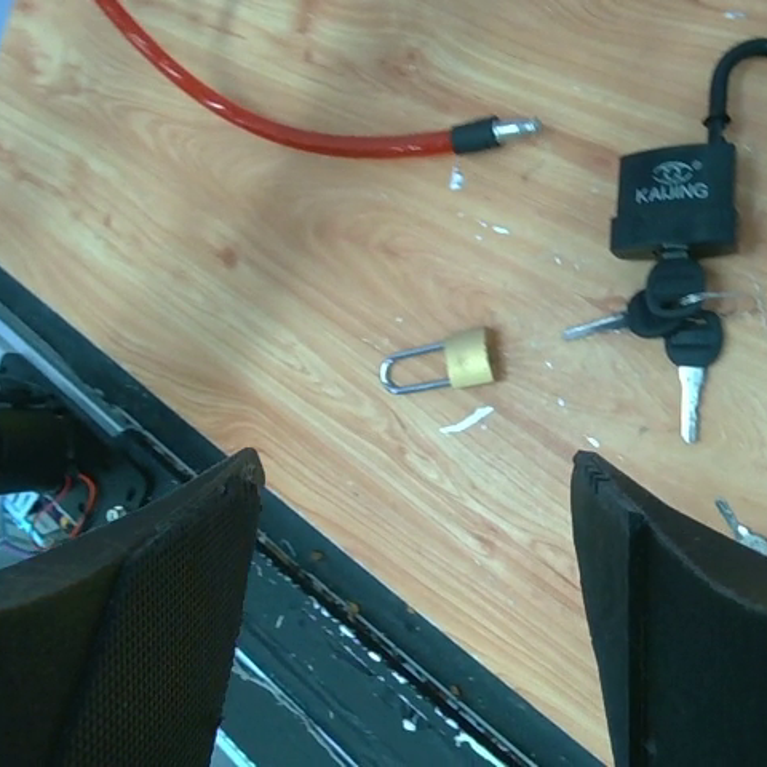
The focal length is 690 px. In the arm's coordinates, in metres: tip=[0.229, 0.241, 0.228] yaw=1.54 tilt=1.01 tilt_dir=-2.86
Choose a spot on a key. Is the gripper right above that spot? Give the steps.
Key: at (694, 342)
Where the gripper would land: (624, 449)
Gap right in the image ≈ 0.035 m
Gap up in the image ≈ 0.051 m
Image right, in the arm's axes = (cos(yaw), sin(yaw)) = (cos(1.54), sin(1.54)) = (0.031, 1.000)
Image up, in the arm's axes = (-sin(yaw), cos(yaw)) = (-1.000, 0.031)
Move = gap right × image right + gap up × image up = 0.035 × (0.031, 1.000) + 0.051 × (-1.000, 0.031) = (-0.050, 0.037) m
New position = tip + move = (0.229, 0.241) + (-0.050, 0.037) = (0.179, 0.278) m
Length of the move = √((-0.050)² + 0.037²) = 0.062 m
Lined up (within 0.02 m)? 0.062 ≥ 0.02, so no
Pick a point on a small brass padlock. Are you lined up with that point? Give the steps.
Small brass padlock: at (464, 347)
Where the gripper would land: (624, 449)
Gap right in the image ≈ -0.082 m
Gap up in the image ≈ 0.054 m
Image right, in the arm's axes = (cos(yaw), sin(yaw)) = (cos(1.54), sin(1.54)) = (0.031, 1.000)
Image up, in the arm's axes = (-sin(yaw), cos(yaw)) = (-1.000, 0.031)
Move = gap right × image right + gap up × image up = -0.082 × (0.031, 1.000) + 0.054 × (-1.000, 0.031) = (-0.057, -0.080) m
New position = tip + move = (0.229, 0.241) + (-0.057, -0.080) = (0.172, 0.161) m
Length of the move = √((-0.057)² + (-0.080)²) = 0.098 m
Lined up (within 0.02 m)? 0.098 ≥ 0.02, so no
